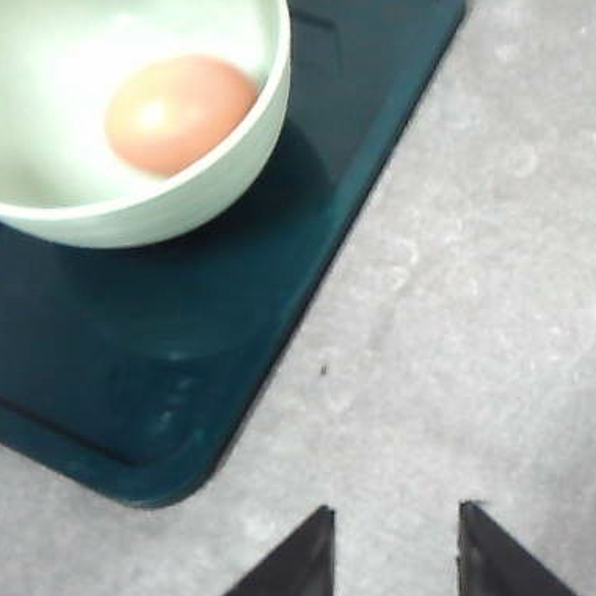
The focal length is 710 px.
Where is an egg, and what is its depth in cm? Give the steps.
Position in the image: (178, 107)
Endpoints: (125, 158), (223, 61)
Apparent size = sqrt((223 - 125)^2 + (158 - 61)^2) = 138 px
Real size: about 5.1 cm
Depth = focal length * real size / apparent size = 710 * 5.1 / 138 = 26.2 cm
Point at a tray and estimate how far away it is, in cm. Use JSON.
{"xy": [115, 366], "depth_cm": 26.1}
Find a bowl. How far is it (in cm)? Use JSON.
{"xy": [16, 68], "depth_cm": 26.2}
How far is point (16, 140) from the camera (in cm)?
26.0
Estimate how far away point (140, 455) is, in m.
0.247
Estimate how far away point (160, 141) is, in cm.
25.8
